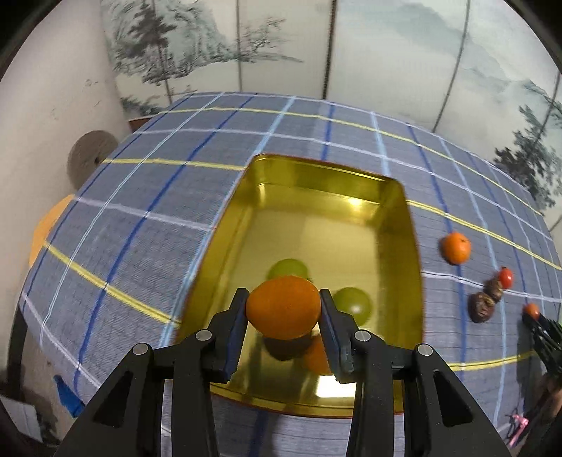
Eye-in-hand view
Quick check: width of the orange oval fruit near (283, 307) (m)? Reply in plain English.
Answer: Edge to edge, the orange oval fruit near (283, 307) spans 0.036 meters.
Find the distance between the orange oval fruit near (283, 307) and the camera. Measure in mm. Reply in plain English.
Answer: The distance from the camera to the orange oval fruit near (283, 307) is 99 millimeters.
